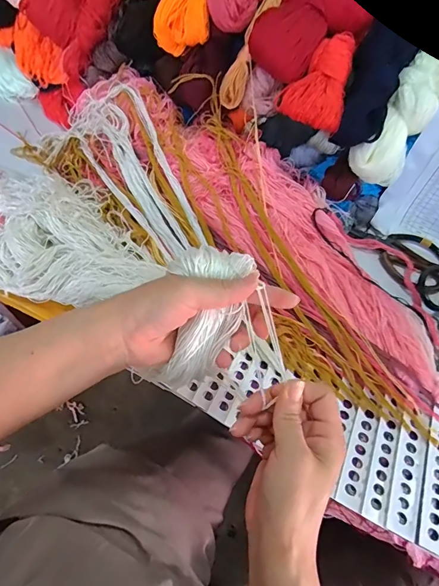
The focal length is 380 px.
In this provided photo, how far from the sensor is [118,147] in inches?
21.59

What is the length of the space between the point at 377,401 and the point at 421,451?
61 mm

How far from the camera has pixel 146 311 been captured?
276mm

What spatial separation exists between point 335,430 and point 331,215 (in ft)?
1.189

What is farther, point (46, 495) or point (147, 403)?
point (147, 403)

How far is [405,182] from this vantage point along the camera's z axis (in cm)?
58.2

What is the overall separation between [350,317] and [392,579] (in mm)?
439

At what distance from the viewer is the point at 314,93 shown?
477mm

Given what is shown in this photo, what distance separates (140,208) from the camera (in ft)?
1.784

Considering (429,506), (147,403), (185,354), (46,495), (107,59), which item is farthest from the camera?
(147,403)

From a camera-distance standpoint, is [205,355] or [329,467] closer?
[329,467]

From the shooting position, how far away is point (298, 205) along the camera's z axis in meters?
0.550

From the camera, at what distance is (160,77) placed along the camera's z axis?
559 millimetres

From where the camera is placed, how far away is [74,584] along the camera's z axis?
0.362 m

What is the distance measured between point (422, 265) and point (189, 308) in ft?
1.422

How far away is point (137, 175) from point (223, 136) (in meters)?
0.139

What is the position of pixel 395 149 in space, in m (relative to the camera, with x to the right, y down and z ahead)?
(0.240, -0.196, 0.516)

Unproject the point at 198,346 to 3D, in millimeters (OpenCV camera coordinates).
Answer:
(-16, 43, 299)

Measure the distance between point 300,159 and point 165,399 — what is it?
734 mm

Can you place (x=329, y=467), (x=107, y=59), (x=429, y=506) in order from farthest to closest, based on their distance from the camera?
(x=107, y=59)
(x=429, y=506)
(x=329, y=467)

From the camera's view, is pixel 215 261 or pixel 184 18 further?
pixel 184 18

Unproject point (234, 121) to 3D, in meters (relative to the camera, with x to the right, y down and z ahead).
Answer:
(0.023, -0.275, 0.606)

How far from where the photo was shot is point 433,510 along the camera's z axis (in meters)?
0.357
